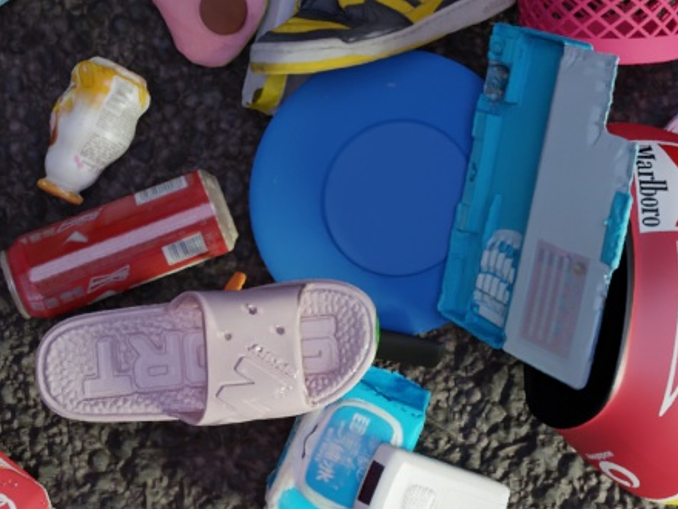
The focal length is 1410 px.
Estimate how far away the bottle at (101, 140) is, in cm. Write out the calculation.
Edge pixels: (120, 64), (54, 196)
True size across the line of sight ≈ 11.2 cm
Apparent size = sqrt((120 - 54)^2 + (196 - 64)^2) = 148 px
Distance = focal length * true size / apparent size = 1410 * 11.2 / 148 = 106.7 cm
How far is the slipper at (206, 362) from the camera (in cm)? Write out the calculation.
Edge pixels: (35, 377), (377, 340)
True size across the line of sight ≈ 23.5 cm
Apparent size = sqrt((377 - 35)^2 + (377 - 340)^2) = 344 px
Distance = focal length * true size / apparent size = 1410 * 23.5 / 344 = 96.3 cm
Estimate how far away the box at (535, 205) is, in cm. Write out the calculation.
Edge pixels: (576, 41), (514, 358)
True size across the line of sight ≈ 22.7 cm
Apparent size = sqrt((576 - 514)^2 + (358 - 41)^2) = 323 px
Distance = focal length * true size / apparent size = 1410 * 22.7 / 323 = 99.1 cm
